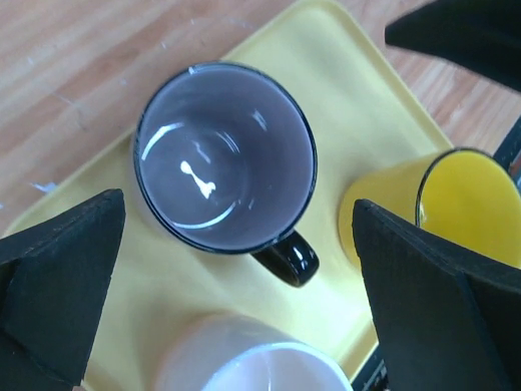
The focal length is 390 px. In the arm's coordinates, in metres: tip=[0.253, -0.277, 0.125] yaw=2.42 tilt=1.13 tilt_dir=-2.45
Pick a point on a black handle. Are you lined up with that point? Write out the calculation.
Black handle: pixel (291, 260)
Where the gripper would land if lowered straight down: (185, 218)
Gap right in the picture ~ 0.042 m
Gap up in the picture ~ -0.023 m
Picture right, in the arm's axes = (cos(yaw), sin(yaw)) = (cos(2.42), sin(2.42)) = (-0.751, 0.661)
Picture up, in the arm's axes = (-sin(yaw), cos(yaw)) = (-0.661, -0.751)
Move = gap right * picture right + gap up * picture up = 0.042 * (-0.751, 0.661) + (-0.023) * (-0.661, -0.751) = (-0.016, 0.045) m
New position = tip + move = (0.253, -0.277) + (-0.016, 0.045) = (0.237, -0.232) m
Length of the move = sqrt((-0.016)**2 + 0.045**2) = 0.048 m
Lined up (within 0.02 m)? 0.048 >= 0.02, so no
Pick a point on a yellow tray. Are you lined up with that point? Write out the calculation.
Yellow tray: pixel (369, 124)
Where the gripper would land if lowered straight down: (185, 218)
Gap right in the picture ~ 0.147 m
Gap up in the picture ~ 0.081 m
Picture right, in the arm's axes = (cos(yaw), sin(yaw)) = (cos(2.42), sin(2.42)) = (-0.751, 0.661)
Picture up, in the arm's axes = (-sin(yaw), cos(yaw)) = (-0.661, -0.751)
Move = gap right * picture right + gap up * picture up = 0.147 * (-0.751, 0.661) + 0.081 * (-0.661, -0.751) = (-0.164, 0.036) m
New position = tip + move = (0.253, -0.277) + (-0.164, 0.036) = (0.089, -0.241) m
Length of the move = sqrt((-0.164)**2 + 0.036**2) = 0.168 m
Lined up (within 0.02 m)? 0.168 >= 0.02, so no
